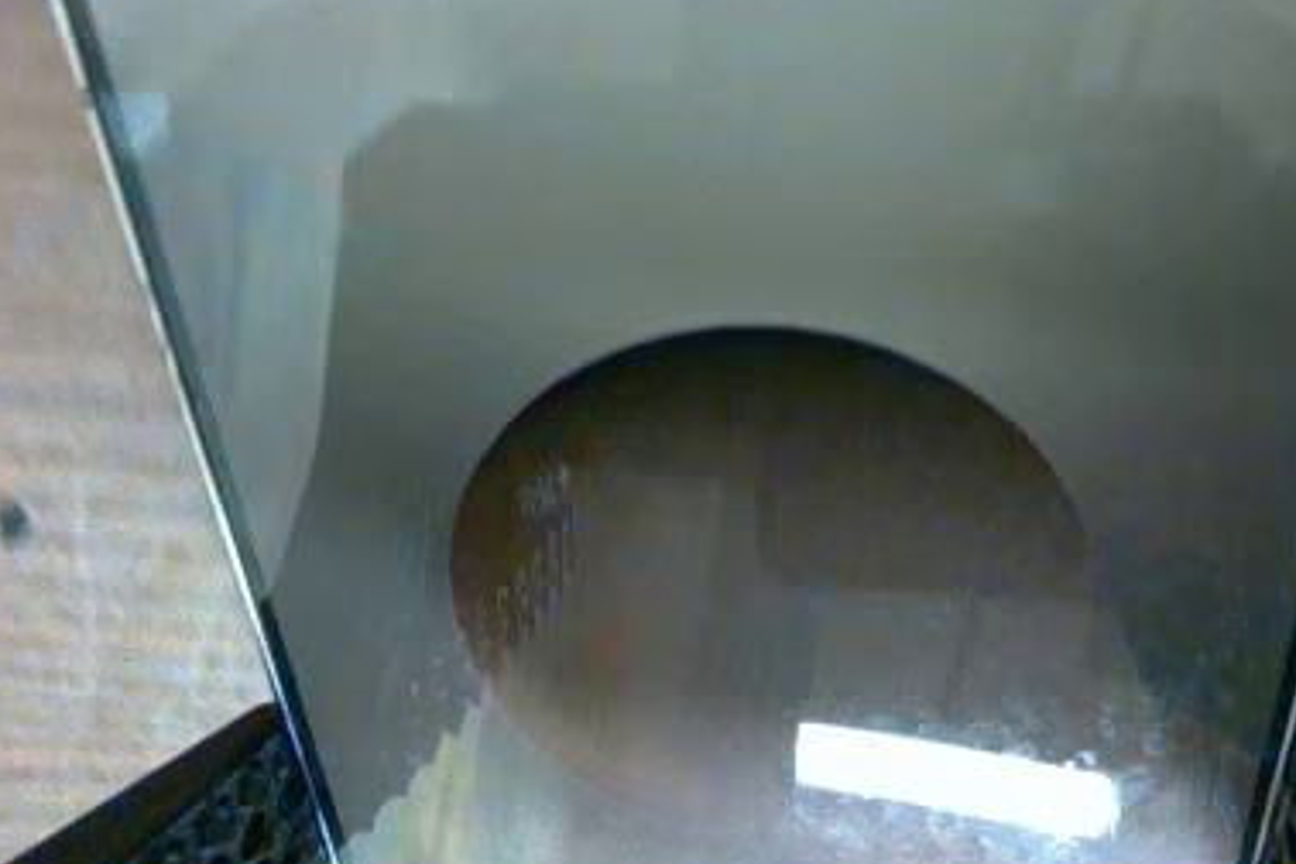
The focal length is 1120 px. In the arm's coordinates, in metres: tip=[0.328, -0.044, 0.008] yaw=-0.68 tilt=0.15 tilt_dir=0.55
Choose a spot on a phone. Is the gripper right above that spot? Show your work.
Phone: at (769, 180)
Spot straight below the gripper: (776, 721)
Offset right in the picture ≈ 0.000 m
Offset up in the picture ≈ 0.050 m
Picture right, in the arm's axes = (cos(yaw), sin(yaw)) = (cos(-0.68), sin(-0.68)) = (0.778, -0.629)
Picture up, in the arm's axes = (-sin(yaw), cos(yaw)) = (0.629, 0.778)
Move = offset right × picture right + offset up × picture up = 0.000 × (0.778, -0.629) + 0.050 × (0.629, 0.778) = (0.031, 0.039) m
Target = tip + move = (0.328, -0.044) + (0.031, 0.039) = (0.359, -0.005) m
Distance to move = √(0.031² + 0.039²) = 0.050 m
Lined up (within 0.02 m)? 0.050 ≥ 0.02, so no
